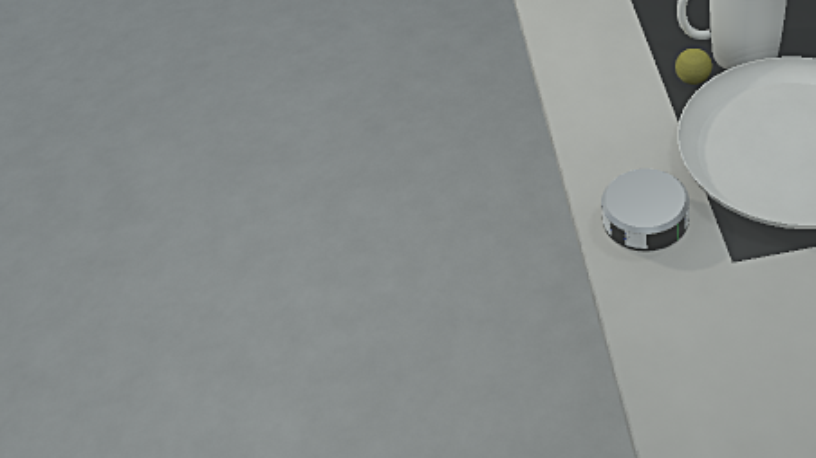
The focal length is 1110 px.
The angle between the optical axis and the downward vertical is 42 degrees.
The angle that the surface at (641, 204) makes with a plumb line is 90 degrees.
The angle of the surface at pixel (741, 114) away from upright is 90 degrees.
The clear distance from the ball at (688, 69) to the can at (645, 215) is 151 millimeters.
